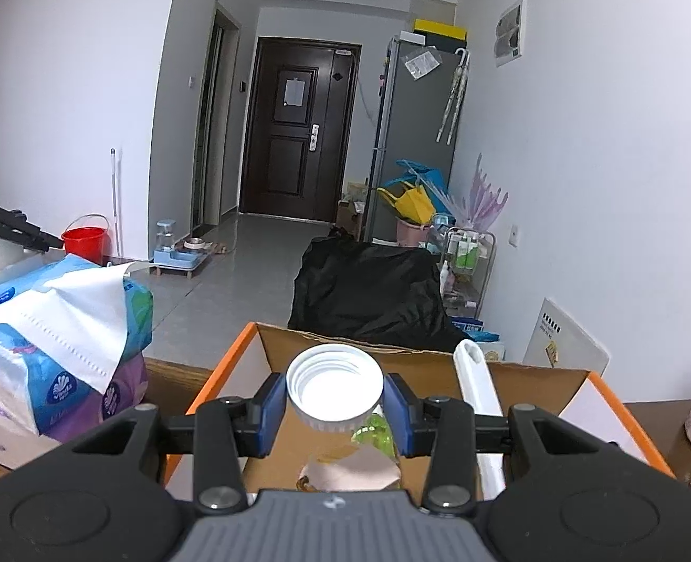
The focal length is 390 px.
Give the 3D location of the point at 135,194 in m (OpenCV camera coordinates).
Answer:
(-1.345, -0.563, 2.233)

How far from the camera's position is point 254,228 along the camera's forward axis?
387.6cm

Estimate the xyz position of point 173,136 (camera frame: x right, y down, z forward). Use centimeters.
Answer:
(-121.7, -102.8, 247.7)

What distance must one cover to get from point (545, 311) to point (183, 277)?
7.045ft

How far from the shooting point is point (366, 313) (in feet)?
4.310

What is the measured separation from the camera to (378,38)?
3811mm

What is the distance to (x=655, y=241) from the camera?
29.34 inches

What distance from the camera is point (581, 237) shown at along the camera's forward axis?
1089 mm

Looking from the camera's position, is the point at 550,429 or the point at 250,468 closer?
the point at 550,429

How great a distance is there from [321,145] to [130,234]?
2562mm

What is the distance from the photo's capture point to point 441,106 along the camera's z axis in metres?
2.526

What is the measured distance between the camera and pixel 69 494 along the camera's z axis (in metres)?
0.048

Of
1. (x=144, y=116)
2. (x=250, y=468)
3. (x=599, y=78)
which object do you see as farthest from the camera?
(x=144, y=116)

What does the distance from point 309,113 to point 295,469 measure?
4376 mm

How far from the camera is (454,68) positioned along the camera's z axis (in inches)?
95.32

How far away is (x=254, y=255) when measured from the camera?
3080mm

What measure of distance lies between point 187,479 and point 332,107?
14.586 feet

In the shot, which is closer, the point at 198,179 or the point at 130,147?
the point at 130,147

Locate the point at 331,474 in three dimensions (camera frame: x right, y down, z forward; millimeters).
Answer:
(-6, 90, 169)

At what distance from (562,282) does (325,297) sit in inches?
31.72

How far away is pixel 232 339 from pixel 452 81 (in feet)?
7.302

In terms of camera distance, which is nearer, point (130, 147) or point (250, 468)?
point (250, 468)

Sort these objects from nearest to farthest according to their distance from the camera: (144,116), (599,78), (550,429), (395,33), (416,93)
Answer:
(550,429) < (599,78) < (144,116) < (416,93) < (395,33)
